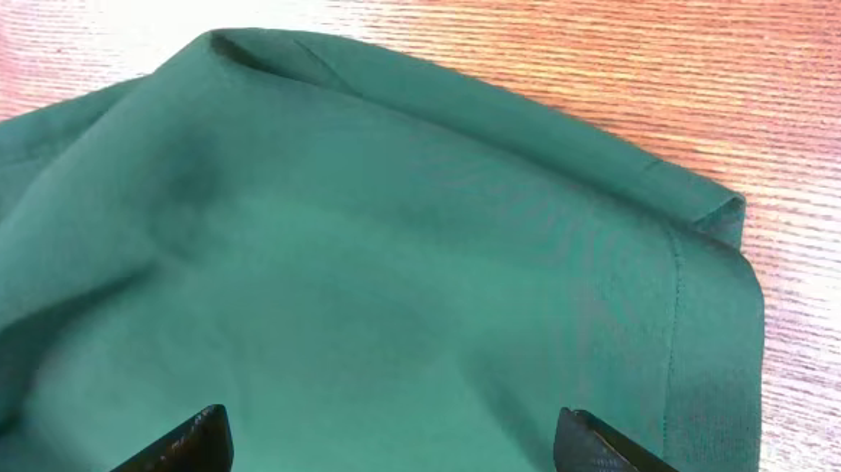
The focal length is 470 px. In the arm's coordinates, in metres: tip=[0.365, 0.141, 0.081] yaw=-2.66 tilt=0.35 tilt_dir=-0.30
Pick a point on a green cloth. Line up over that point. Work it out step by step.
Green cloth: at (304, 236)
Where the gripper would land: (463, 310)
Offset right in the picture ≈ -0.064 m
Offset up in the picture ≈ 0.027 m
Picture right, in the arm's axes = (cos(yaw), sin(yaw)) = (cos(-2.66), sin(-2.66)) = (-0.886, -0.463)
Picture up, in the arm's axes = (-sin(yaw), cos(yaw)) = (0.463, -0.886)
Move = offset right × picture right + offset up × picture up = -0.064 × (-0.886, -0.463) + 0.027 × (0.463, -0.886) = (0.069, 0.006) m
Goal = tip + move = (0.365, 0.141) + (0.069, 0.006) = (0.434, 0.147) m
Length of the move = √(0.069² + 0.006²) = 0.069 m
Already lined up (within 0.02 m)? 0.069 ≥ 0.02, so no
